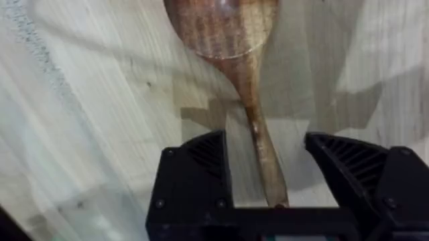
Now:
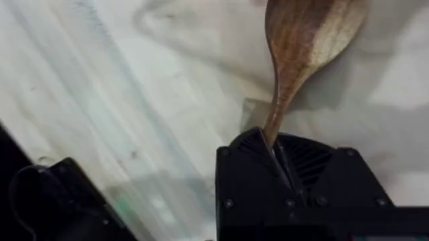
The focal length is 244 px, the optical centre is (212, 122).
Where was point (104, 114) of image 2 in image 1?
[47, 161]
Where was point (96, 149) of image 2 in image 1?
[29, 193]
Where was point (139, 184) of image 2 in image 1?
[82, 231]
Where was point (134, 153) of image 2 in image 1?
[81, 203]
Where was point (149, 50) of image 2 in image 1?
[119, 110]
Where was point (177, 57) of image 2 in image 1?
[153, 125]
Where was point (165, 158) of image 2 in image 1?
[119, 212]
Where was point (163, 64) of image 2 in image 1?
[135, 128]
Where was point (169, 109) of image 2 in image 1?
[132, 170]
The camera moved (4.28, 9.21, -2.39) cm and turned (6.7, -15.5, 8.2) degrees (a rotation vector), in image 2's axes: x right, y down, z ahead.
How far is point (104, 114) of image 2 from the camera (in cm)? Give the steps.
Match in image 1: (47, 161)
Lens distortion: small
Corrected for the turn = (47, 161) rotated by (-6.7, 15.5, -8.2) degrees = (135, 201)
Parallax in y = 201 - 114 = 87 px
Pixels from centre = 201 - 122 = 79 px
Depth = (focal length * move down - pixels from centre * move ahead) / parallax = (244 * 9.21 - 79 * (-2.39)) / 87 = (2247.24 - (-188.81)) / 87 = 2436.05 / 87 = 28.0 cm
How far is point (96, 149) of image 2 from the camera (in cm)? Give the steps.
Match in image 1: (29, 193)
Lens distortion: small
Corrected for the turn = (29, 193) rotated by (-6.7, 15.5, -8.2) degrees = (123, 232)
Parallax in y = 232 - 149 = 83 px
Pixels from centre = 232 - 122 = 110 px
Depth = (focal length * move down - pixels from centre * move ahead) / parallax = (244 * 9.21 - 110 * (-2.39)) / 83 = (2247.24 - (-262.9)) / 83 = 2510.14 / 83 = 30.2 cm
